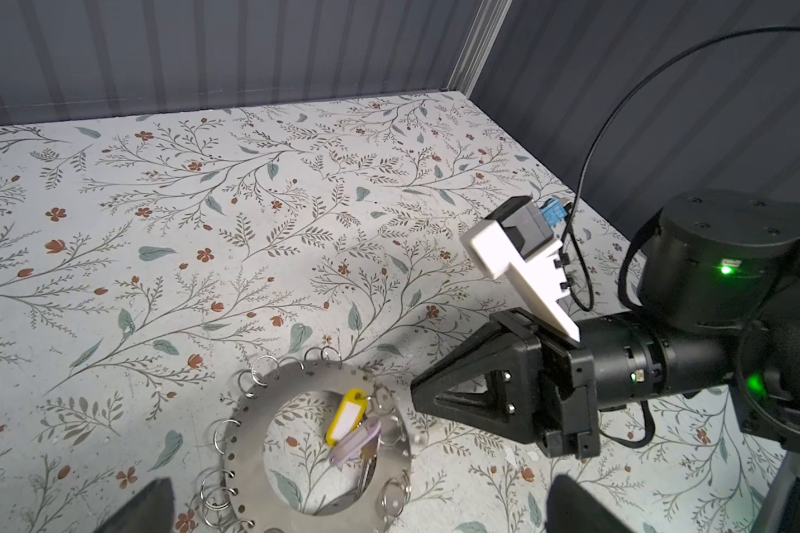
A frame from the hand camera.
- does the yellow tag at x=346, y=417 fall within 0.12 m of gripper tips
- nope
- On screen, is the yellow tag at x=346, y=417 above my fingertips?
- yep
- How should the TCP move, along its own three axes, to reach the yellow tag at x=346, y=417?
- left: 0.007 m; down: 0.135 m; forward: 0.163 m
